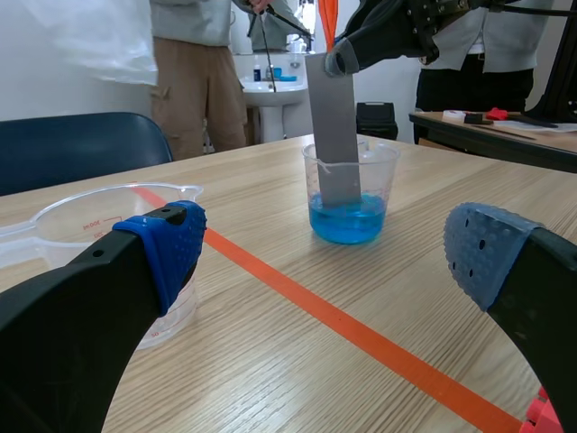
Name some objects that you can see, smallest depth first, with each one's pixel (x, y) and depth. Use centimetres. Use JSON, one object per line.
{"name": "orange tape strip", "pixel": [465, 403], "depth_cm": 18.7}
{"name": "clear plastic measuring jug", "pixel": [66, 227], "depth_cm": 22.4}
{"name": "beaker with blue liquid", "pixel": [348, 201], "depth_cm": 32.2}
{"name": "dark blue chair", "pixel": [45, 152], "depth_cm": 61.7}
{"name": "red object", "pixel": [495, 114], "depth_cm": 90.8}
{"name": "white tape roll", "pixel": [460, 115], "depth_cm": 91.4}
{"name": "black case", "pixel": [377, 120], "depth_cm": 217.2}
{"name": "white sink", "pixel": [257, 94], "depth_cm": 219.6}

